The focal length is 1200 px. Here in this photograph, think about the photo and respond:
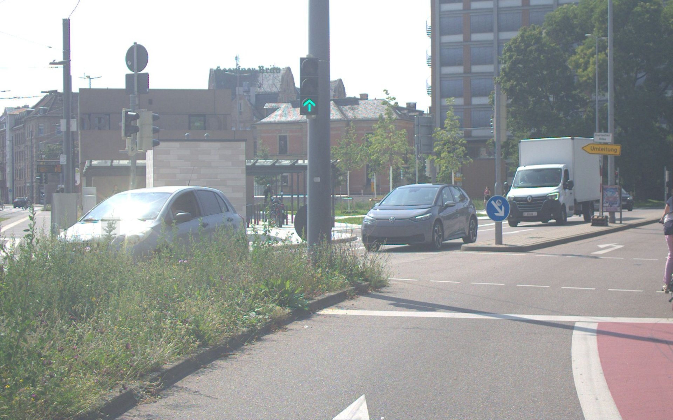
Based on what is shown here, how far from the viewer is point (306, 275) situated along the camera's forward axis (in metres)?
14.1

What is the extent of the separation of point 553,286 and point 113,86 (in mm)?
57006

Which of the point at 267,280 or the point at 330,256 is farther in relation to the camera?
the point at 330,256

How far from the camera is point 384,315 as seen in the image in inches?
541

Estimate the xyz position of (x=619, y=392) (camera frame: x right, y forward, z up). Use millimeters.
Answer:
(2144, 9029, -1394)

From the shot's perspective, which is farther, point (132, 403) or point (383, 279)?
point (383, 279)

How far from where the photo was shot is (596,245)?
28.4m

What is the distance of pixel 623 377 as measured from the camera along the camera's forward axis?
965 cm

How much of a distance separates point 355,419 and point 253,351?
310 centimetres

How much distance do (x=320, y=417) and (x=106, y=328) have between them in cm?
264

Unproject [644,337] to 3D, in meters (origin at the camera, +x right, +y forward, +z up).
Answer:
(3.18, 12.30, -1.34)

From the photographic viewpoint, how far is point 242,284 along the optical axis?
1229cm

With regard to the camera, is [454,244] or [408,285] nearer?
[408,285]

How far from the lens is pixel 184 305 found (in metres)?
10.1

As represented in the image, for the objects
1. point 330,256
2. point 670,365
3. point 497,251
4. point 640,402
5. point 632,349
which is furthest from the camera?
point 497,251

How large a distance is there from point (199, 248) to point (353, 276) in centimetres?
241

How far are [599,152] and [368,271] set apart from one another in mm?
22360

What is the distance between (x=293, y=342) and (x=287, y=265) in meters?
2.66

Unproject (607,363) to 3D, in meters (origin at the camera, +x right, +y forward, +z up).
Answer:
(2.38, 10.44, -1.36)

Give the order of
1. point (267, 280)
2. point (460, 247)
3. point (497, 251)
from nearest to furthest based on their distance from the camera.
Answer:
point (267, 280) < point (497, 251) < point (460, 247)

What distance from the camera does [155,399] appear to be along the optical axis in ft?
26.8

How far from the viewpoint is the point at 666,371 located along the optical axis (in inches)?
393

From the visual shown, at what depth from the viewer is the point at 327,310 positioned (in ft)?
45.9
